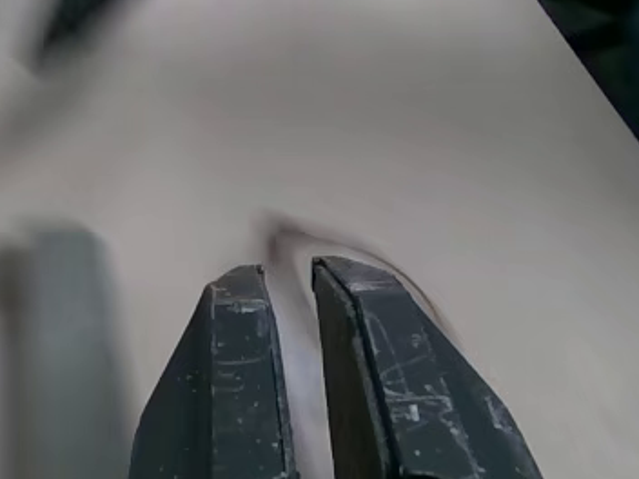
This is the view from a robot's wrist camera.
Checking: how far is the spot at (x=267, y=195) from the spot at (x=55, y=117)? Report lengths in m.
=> 0.078 m
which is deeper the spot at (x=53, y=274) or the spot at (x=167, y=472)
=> The spot at (x=53, y=274)
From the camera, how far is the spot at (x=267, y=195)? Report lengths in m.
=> 0.214 m
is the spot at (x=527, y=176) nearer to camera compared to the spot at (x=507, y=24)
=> Yes
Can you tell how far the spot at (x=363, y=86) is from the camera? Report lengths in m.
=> 0.242 m
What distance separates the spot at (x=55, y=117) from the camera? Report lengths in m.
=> 0.228 m
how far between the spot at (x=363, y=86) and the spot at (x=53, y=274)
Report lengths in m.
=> 0.118 m
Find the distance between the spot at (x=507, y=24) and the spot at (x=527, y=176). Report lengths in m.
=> 0.068 m
